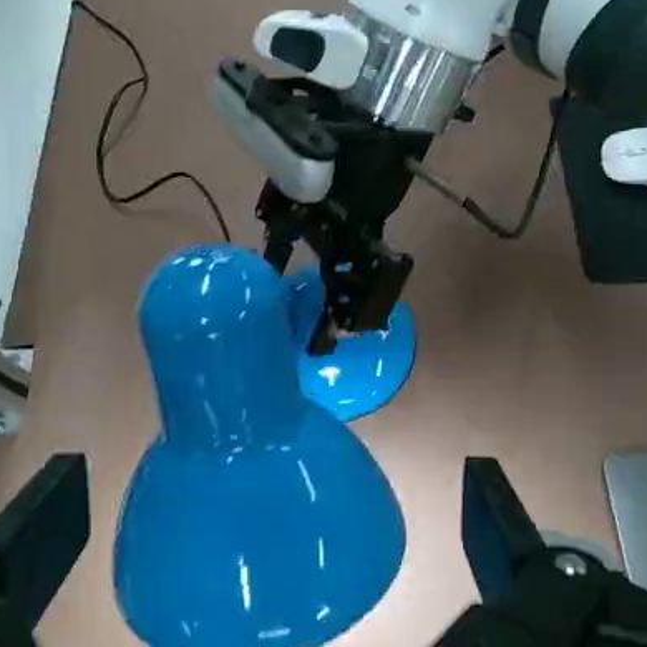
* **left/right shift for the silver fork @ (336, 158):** no silver fork visible
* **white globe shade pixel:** white globe shade not visible
